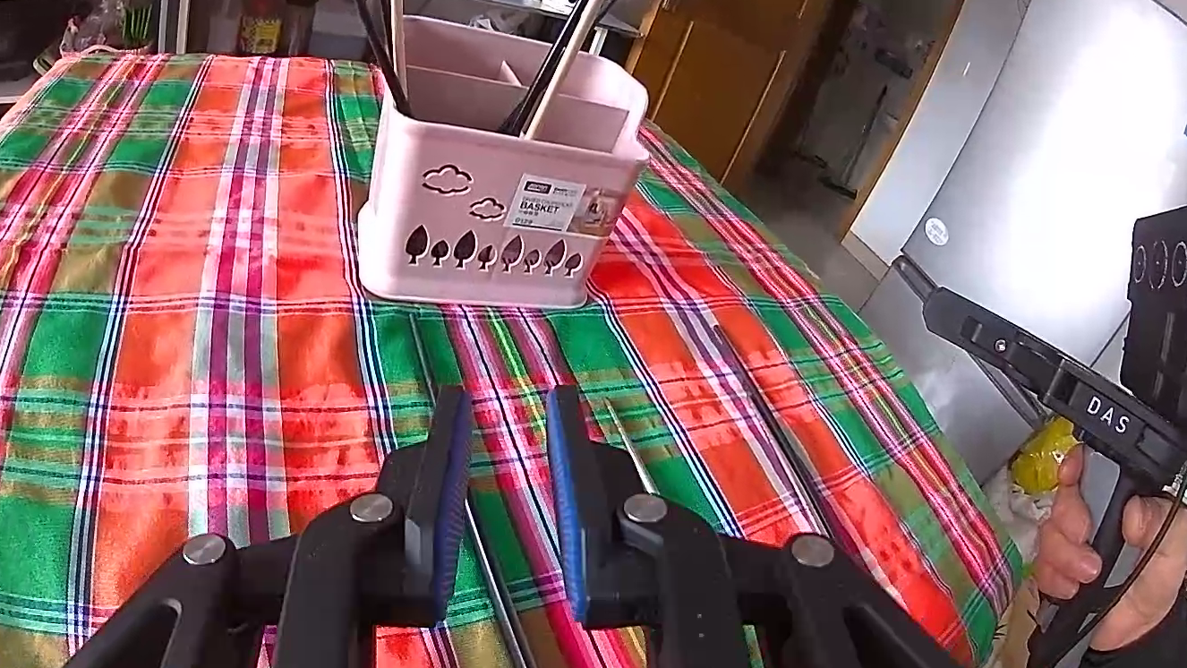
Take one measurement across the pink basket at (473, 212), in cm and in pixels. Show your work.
Physical span: about 17.1 cm
Opposite edges: (479, 303), (533, 41)
Span in the image = sqrt((533 - 479)^2 + (303 - 41)^2) = 268 px
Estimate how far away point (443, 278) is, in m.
0.319
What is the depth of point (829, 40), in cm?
281.5
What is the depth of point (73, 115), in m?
0.349
